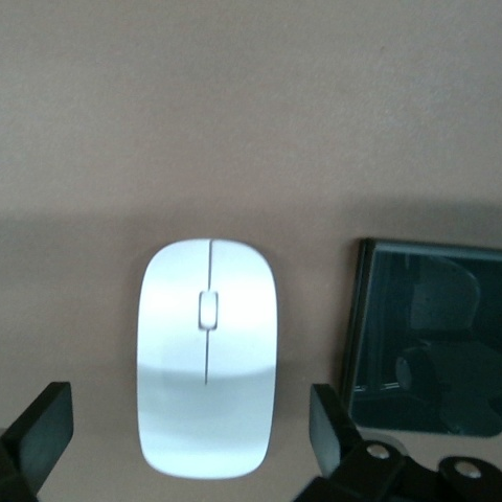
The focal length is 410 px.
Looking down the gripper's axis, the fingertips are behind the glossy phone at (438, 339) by 0.006 metres.
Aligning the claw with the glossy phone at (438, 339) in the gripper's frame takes 0.103 metres right and 0.027 metres up.
